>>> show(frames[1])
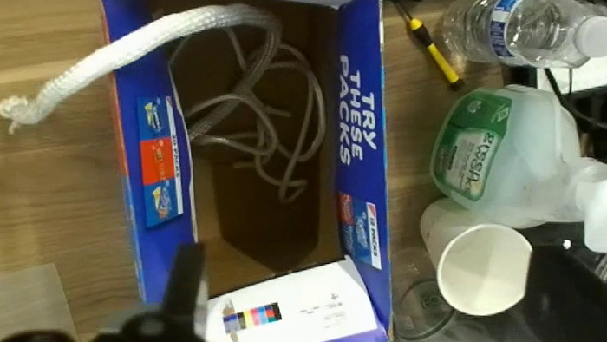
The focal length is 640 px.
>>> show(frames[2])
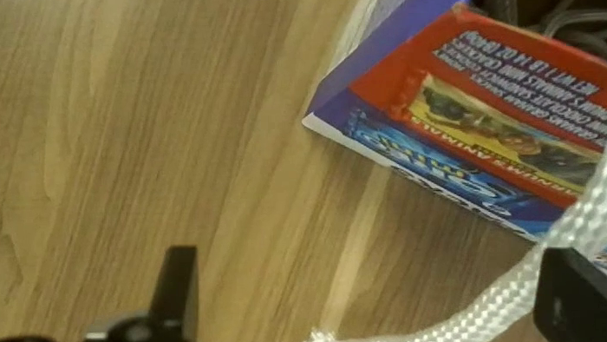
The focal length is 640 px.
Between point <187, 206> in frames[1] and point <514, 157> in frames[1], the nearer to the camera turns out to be point <187, 206> in frames[1].
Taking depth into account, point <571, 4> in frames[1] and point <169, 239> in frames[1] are 0.34 m apart.
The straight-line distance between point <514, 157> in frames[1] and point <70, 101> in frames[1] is 0.39 m.
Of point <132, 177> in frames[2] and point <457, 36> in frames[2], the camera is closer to point <457, 36> in frames[2].
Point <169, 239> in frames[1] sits 0.42 m from the camera.
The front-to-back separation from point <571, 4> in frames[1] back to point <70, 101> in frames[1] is 0.09 m.
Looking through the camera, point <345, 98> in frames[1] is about 0.45 m away.
